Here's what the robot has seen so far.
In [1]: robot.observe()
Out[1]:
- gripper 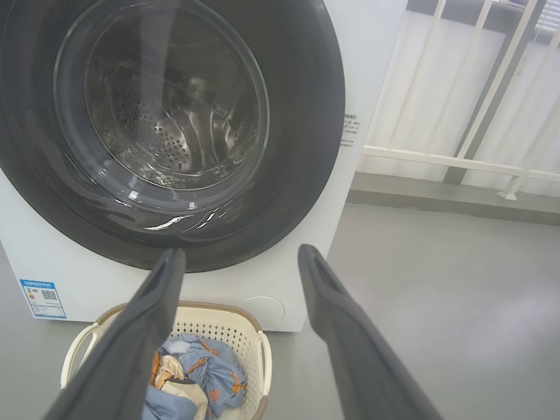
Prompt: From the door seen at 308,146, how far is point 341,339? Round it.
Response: 0.31 meters

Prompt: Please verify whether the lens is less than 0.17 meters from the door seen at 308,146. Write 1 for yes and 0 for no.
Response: 0

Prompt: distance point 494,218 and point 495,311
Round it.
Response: 0.66 meters

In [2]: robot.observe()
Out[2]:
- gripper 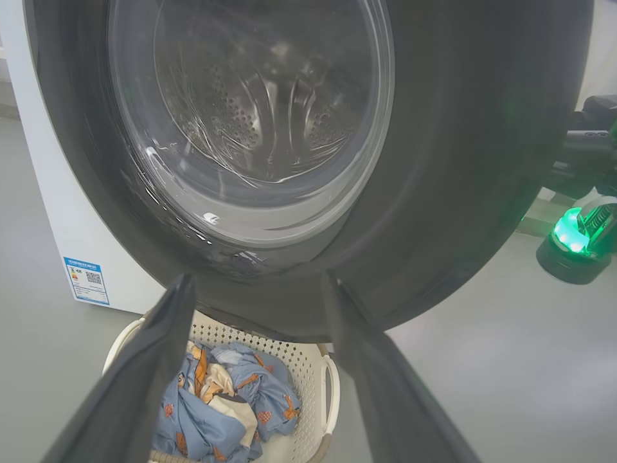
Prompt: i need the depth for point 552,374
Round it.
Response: 0.70 meters

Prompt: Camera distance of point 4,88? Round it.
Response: 1.00 meters

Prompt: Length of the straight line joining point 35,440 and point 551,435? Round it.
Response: 0.81 meters

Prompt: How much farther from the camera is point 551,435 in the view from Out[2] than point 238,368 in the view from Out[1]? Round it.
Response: 0.08 meters

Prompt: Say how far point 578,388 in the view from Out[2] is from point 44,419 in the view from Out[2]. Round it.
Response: 0.95 meters

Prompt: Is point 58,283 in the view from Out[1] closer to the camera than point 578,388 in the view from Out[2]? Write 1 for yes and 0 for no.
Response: 1

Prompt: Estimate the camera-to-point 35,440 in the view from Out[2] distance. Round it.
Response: 0.38 meters

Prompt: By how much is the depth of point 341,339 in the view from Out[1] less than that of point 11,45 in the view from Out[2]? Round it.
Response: 0.21 meters

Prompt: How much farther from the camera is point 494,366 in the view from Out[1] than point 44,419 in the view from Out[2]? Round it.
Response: 0.26 meters

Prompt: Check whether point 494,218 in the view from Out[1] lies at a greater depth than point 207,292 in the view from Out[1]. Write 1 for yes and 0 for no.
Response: 1

